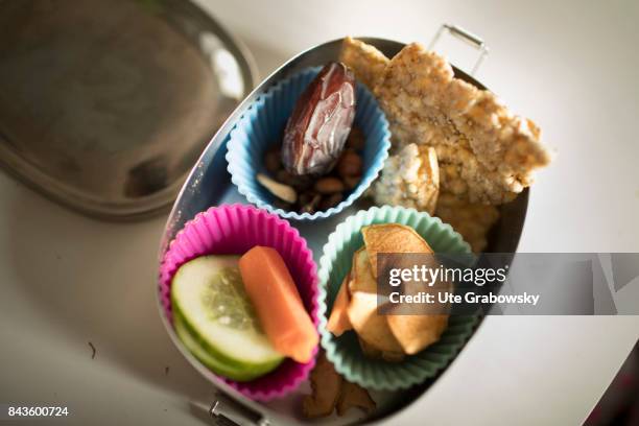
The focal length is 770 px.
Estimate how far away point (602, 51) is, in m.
0.36
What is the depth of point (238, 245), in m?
0.30
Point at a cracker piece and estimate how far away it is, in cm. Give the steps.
Location: (409, 179)
Edges: (385, 204), (435, 151)
Apparent size = √((435 - 385)² + (204 - 151)²) = 73 px
Real size ≈ 2.8 cm
Distance from the camera = focal length · real size / apparent size = 770 · 2.8 / 73 = 29.5 cm
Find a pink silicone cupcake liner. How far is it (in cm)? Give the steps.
Location: (238, 242)
Edges: (215, 207), (299, 382)
Apparent size = √((299 - 215)² + (382 - 207)²) = 194 px
Real size ≈ 7.3 cm
Distance from the camera = focal length · real size / apparent size = 770 · 7.3 / 194 = 29.0 cm
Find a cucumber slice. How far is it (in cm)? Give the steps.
Location: (220, 318)
Edges: (188, 262), (253, 378)
Apparent size = √((253 - 188)² + (378 - 262)²) = 133 px
Real size ≈ 4.6 cm
Distance from the camera = focal length · real size / apparent size = 770 · 4.6 / 133 = 26.6 cm
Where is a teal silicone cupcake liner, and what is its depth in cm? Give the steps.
Location: (348, 339)
Edges: (381, 208), (392, 389)
Apparent size = √((392 - 381)² + (389 - 208)²) = 181 px
Real size ≈ 6.6 cm
Distance from the camera = focal length · real size / apparent size = 770 · 6.6 / 181 = 28.1 cm
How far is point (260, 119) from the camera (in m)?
0.32
